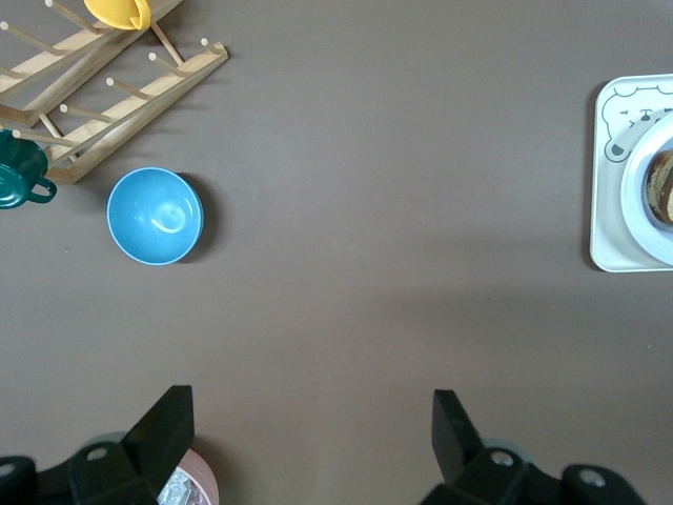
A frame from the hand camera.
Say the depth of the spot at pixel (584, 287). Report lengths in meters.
approximately 0.591 m
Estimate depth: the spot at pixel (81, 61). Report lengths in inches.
approximately 22.4 in
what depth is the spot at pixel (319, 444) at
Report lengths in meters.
approximately 0.644 m
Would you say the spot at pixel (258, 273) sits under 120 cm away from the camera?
yes
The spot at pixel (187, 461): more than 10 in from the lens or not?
yes
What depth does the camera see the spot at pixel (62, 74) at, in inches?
approximately 23.4 in
